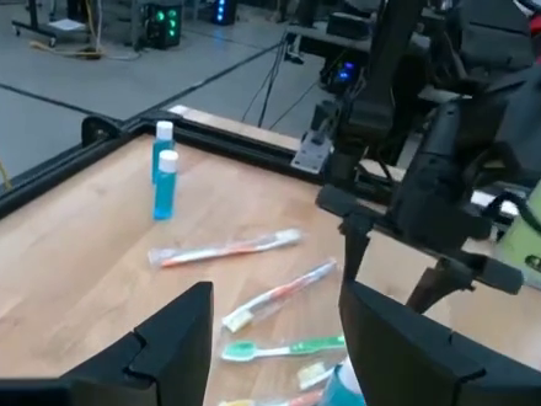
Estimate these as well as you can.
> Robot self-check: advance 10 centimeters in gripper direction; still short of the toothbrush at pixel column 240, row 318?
yes
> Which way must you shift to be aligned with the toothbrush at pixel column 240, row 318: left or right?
left
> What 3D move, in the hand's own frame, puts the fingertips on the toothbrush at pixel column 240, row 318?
left 1.0 centimeters, down 17.5 centimeters, forward 25.7 centimeters
